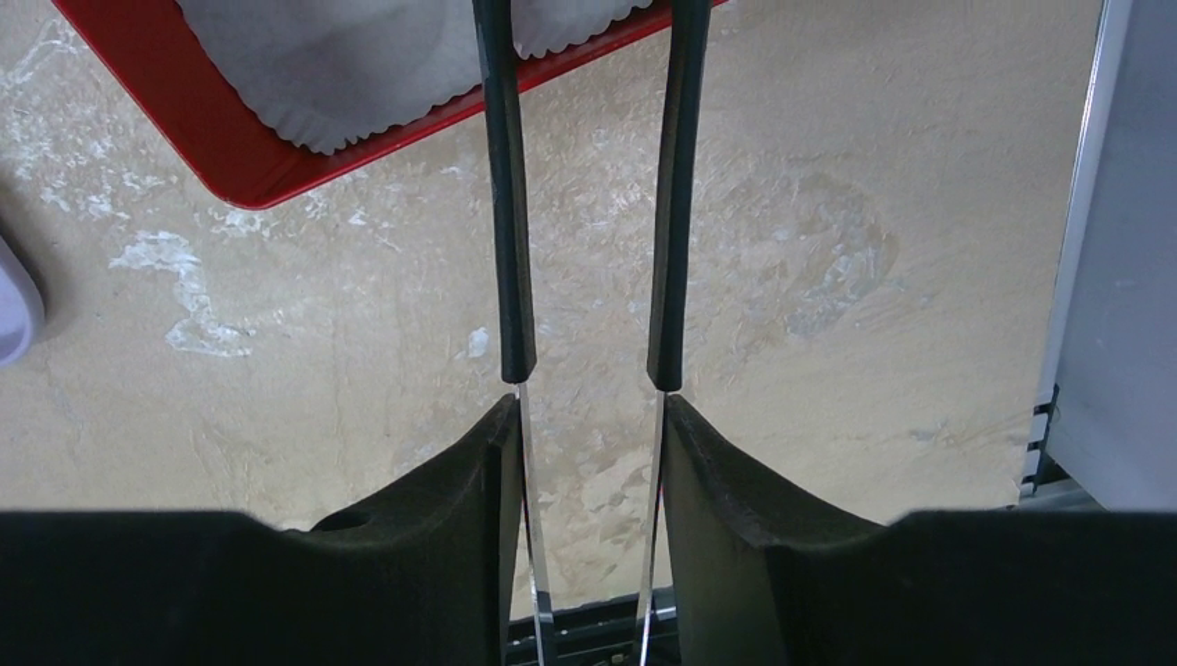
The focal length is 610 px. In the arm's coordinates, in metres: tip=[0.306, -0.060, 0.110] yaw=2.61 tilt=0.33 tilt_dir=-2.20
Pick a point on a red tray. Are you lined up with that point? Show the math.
Red tray: at (195, 97)
Going straight down, the gripper lands at: (586, 241)
Offset right in the picture ≈ -0.103 m
Offset up in the picture ≈ 0.063 m
Picture right, in the arm's axes = (cos(yaw), sin(yaw)) = (cos(2.61), sin(2.61)) = (-0.862, 0.507)
Picture up, in the arm's axes = (-sin(yaw), cos(yaw)) = (-0.507, -0.862)
Move = offset right × picture right + offset up × picture up = -0.103 × (-0.862, 0.507) + 0.063 × (-0.507, -0.862) = (0.057, -0.107) m
New position = tip + move = (0.306, -0.060) + (0.057, -0.107) = (0.363, -0.167) m
Length of the move = √(0.057² + (-0.107)²) = 0.121 m
Lined up (within 0.02 m)? 0.121 ≥ 0.02, so no
